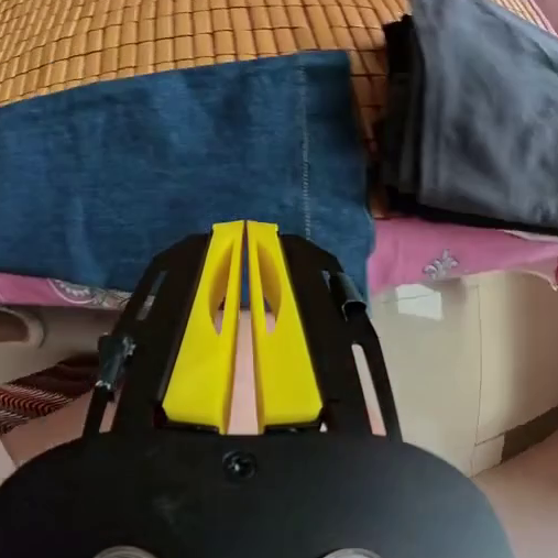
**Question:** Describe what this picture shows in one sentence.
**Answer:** A black gripper with two yellow fingers points toward a piece of blue denim lying on a woven tan mat with pink fabric along its edge, beside a stack of folded dark cloth.

**Question:** depth of pixel <13, 190>
Give it in metres.
**Answer:** 0.283m

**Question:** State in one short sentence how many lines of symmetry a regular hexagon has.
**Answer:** A regular hexagon has six lines of symmetry.

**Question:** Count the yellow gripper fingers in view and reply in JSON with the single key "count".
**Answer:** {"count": 2}

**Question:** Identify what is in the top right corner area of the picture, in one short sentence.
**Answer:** It is a small stack of folded dark grey and black cloth.

**Question:** Work out how far the jeans at <97, 168> is from the camera's viewpoint. Give it in metres.
**Answer:** 0.291m

